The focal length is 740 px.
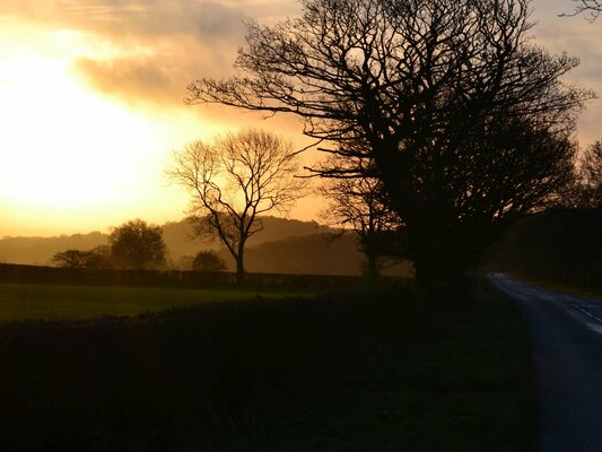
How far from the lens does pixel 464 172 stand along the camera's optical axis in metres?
31.7

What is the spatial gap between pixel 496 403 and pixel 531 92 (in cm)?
1460

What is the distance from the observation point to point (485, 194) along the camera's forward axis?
1476 inches

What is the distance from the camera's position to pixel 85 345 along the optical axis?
7727 millimetres

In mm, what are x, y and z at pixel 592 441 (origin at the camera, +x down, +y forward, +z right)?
(2893, 10031, 3918)

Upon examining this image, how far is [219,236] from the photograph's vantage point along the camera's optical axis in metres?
78.2

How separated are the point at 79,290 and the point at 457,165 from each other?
2989 cm

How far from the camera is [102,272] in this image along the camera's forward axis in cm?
6595

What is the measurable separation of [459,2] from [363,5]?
299cm

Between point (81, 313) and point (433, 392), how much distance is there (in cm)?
2200

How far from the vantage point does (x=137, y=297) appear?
1832 inches

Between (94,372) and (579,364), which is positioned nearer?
(94,372)

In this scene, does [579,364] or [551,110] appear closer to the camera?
[579,364]

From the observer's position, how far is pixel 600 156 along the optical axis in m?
70.9

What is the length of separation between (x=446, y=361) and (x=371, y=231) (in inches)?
706

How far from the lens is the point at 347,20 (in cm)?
2376

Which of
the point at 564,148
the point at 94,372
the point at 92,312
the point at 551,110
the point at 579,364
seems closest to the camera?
the point at 94,372

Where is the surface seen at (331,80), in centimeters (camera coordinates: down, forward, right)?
(-482, 2460, 101)

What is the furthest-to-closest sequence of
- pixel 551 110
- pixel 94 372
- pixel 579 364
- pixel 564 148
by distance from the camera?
1. pixel 564 148
2. pixel 551 110
3. pixel 579 364
4. pixel 94 372

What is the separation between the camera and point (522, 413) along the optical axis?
1155cm

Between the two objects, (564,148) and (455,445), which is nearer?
(455,445)

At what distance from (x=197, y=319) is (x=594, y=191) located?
64148mm

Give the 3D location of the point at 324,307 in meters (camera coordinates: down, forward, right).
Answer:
(1.61, 14.54, 0.46)
